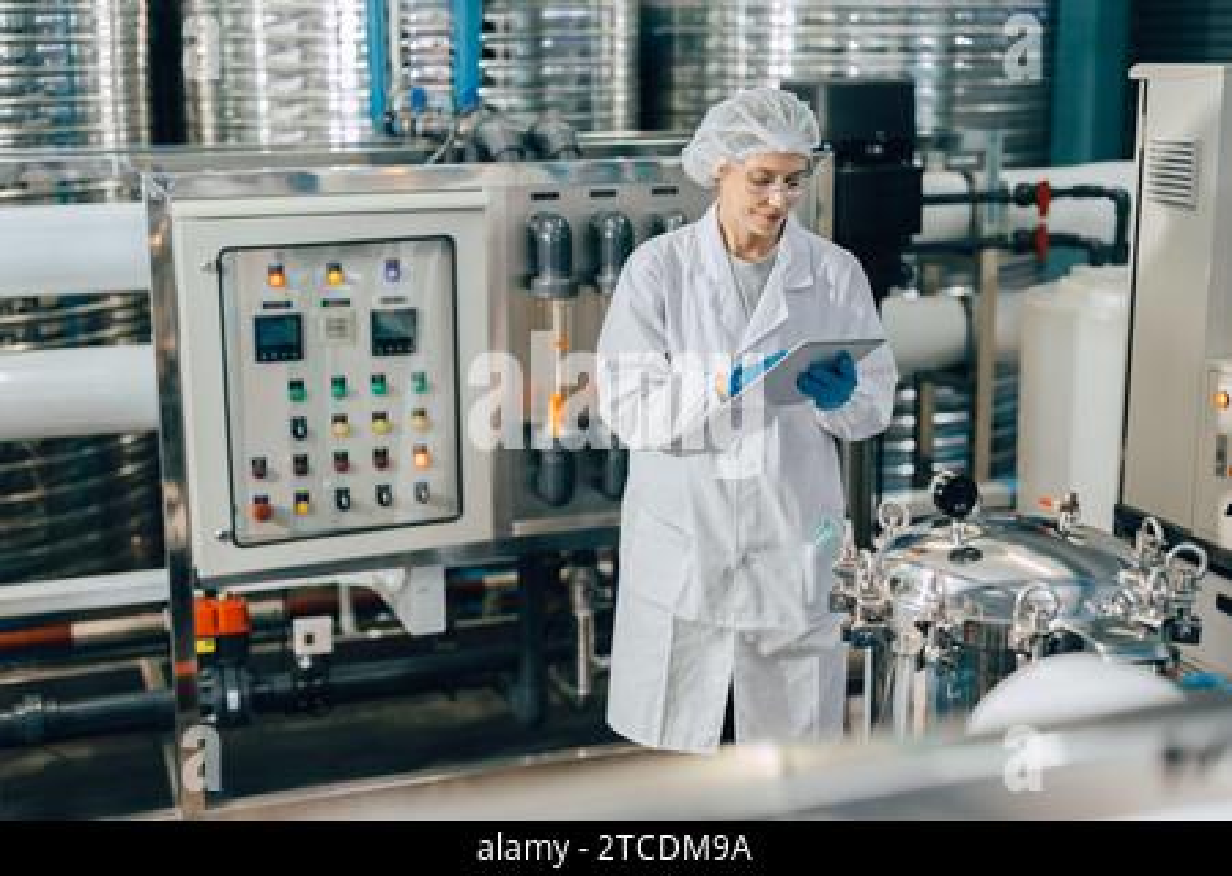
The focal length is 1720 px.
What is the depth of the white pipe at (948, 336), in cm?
446.1
